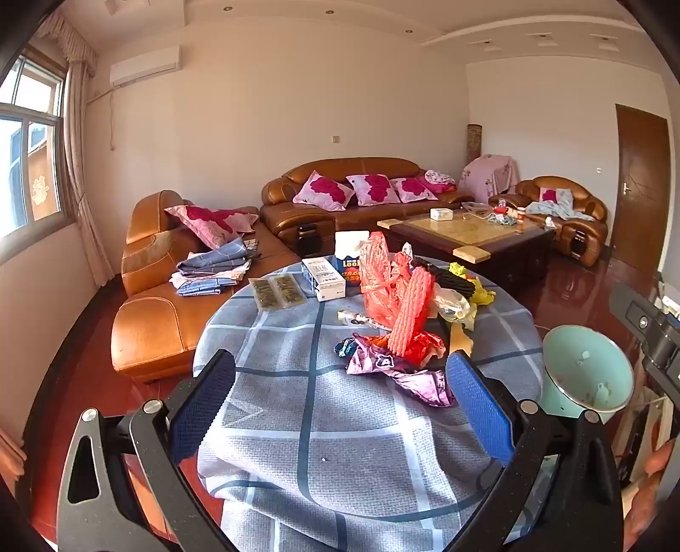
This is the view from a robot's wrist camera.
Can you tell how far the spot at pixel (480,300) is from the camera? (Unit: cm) about 42.0 centimetres
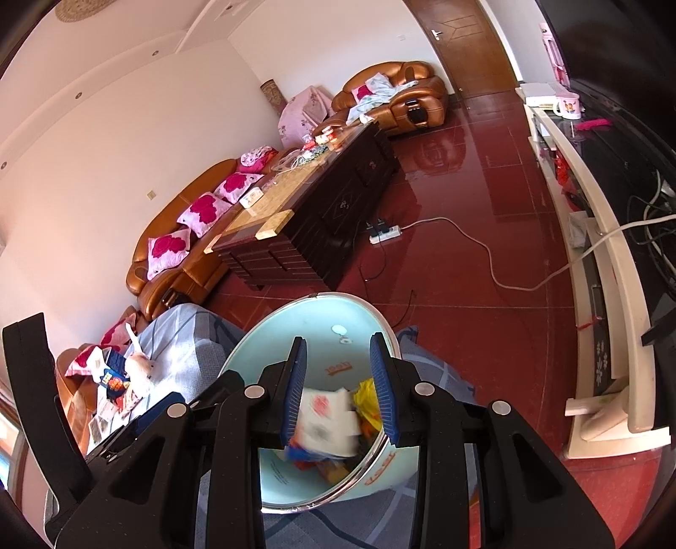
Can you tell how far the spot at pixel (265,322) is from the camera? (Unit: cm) about 29.5 centimetres
